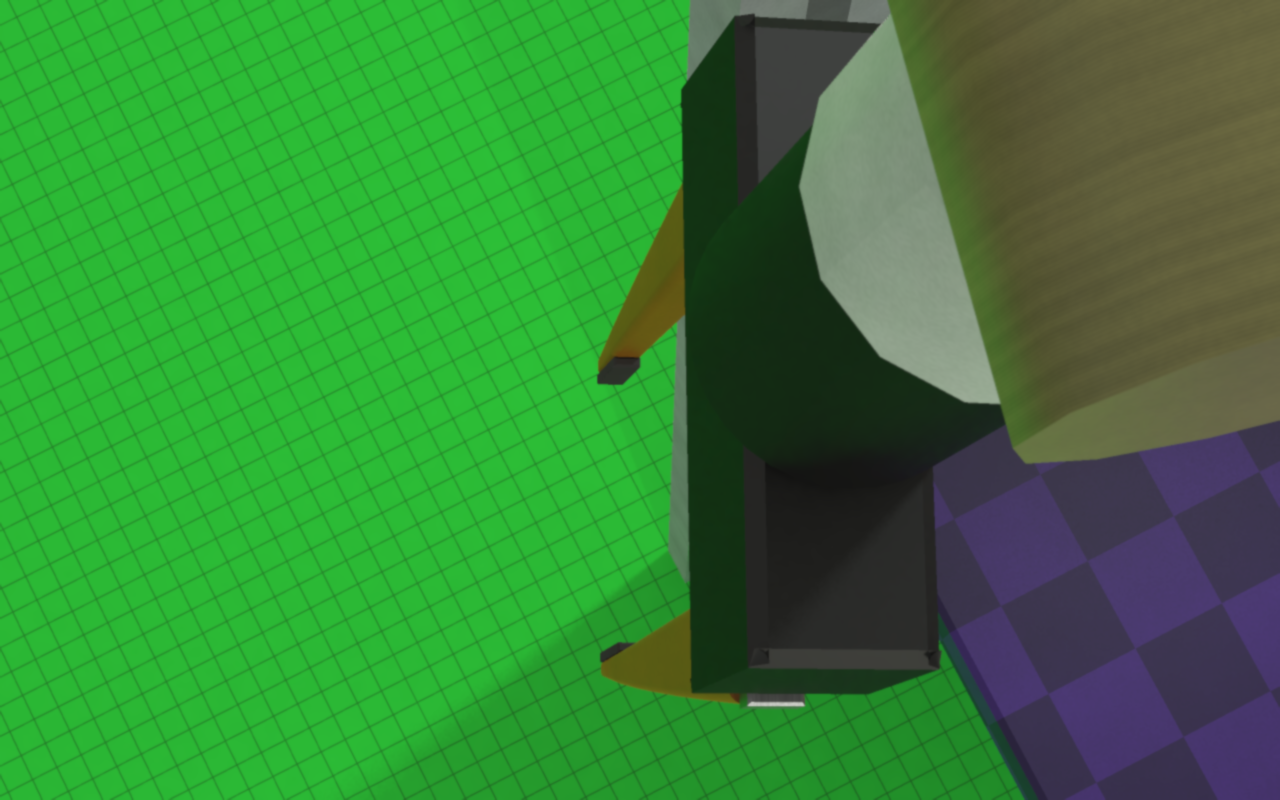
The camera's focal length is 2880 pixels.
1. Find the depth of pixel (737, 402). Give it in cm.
39.3 centimeters
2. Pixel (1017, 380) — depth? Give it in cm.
26.3 centimeters
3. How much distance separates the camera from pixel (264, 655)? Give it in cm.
154.8 centimeters
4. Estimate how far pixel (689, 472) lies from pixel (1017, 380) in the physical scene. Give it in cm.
18.1 centimeters
